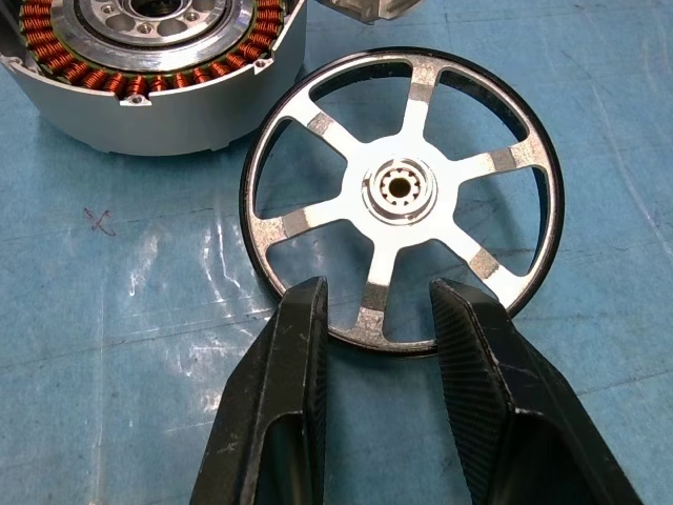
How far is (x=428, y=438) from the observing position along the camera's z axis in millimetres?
105

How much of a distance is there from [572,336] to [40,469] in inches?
5.74

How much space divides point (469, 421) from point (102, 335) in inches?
3.70

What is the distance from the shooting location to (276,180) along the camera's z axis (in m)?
0.133

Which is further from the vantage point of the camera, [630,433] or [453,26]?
[453,26]

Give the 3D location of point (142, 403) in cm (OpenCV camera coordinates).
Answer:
(-4.9, 3.8, 10.5)

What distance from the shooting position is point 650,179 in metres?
0.151

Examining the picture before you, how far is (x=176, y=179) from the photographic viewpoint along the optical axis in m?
0.130

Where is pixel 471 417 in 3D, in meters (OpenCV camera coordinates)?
(0.024, 0.028, 0.071)

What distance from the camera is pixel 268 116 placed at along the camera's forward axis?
0.106m

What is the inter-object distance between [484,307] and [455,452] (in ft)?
0.160

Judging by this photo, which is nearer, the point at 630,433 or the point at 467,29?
the point at 630,433

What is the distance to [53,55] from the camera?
116 millimetres

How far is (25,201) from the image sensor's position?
0.123 metres

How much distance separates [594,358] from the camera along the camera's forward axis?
121 mm

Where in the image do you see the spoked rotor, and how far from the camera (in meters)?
[400, 194], 0.099 meters

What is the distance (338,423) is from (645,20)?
224 millimetres

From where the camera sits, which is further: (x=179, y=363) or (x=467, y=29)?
(x=467, y=29)
